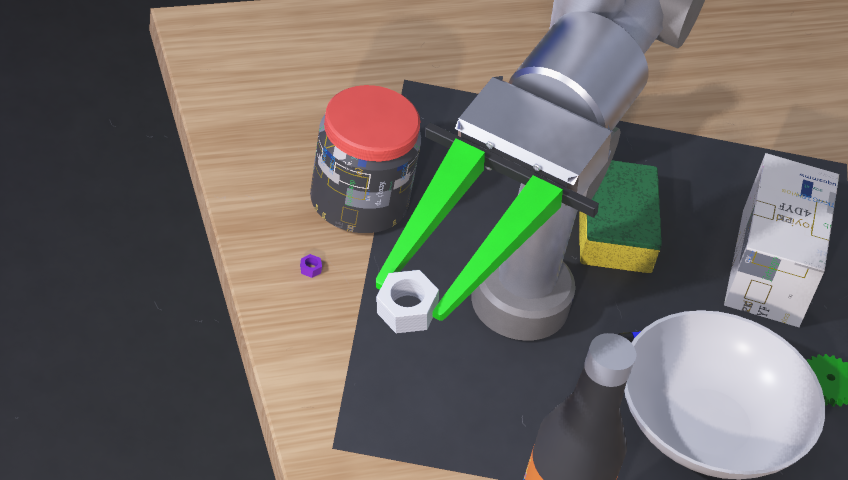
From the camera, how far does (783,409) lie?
1450 mm

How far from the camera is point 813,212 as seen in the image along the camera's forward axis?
1.525 metres

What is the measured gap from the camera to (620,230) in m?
1.529

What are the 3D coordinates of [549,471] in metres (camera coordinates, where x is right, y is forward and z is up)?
(0.083, 1.236, -0.154)

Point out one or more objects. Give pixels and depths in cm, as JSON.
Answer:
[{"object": "bottle", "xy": [587, 419], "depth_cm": 120.5}, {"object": "gear", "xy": [831, 378], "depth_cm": 149.6}]

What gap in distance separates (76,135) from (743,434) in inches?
63.91

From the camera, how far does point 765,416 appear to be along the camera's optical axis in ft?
4.772

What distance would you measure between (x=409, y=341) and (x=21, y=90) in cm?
157.7

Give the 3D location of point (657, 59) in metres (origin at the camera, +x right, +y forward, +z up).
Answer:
(0.218, 1.741, 0.169)

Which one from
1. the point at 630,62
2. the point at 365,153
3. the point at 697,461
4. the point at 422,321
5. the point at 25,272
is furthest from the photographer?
the point at 25,272

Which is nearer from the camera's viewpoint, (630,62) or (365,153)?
(630,62)

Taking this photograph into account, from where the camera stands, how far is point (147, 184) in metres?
2.786

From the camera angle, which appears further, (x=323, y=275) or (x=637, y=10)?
(x=323, y=275)

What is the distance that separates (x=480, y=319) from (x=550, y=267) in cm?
8.0

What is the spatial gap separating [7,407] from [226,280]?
42.46 inches

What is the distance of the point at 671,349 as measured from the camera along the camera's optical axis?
146.9 centimetres

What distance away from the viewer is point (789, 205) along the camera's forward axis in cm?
152.6

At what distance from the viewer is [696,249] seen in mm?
1577
